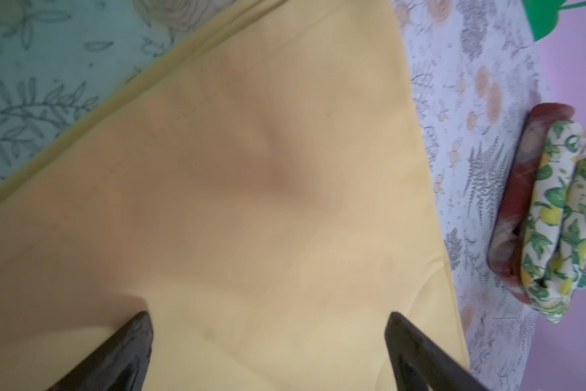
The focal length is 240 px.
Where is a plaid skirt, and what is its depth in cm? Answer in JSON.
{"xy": [514, 186], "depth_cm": 29.4}
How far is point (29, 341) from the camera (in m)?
0.09
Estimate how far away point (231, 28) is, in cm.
10.8
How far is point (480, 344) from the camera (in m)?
0.33
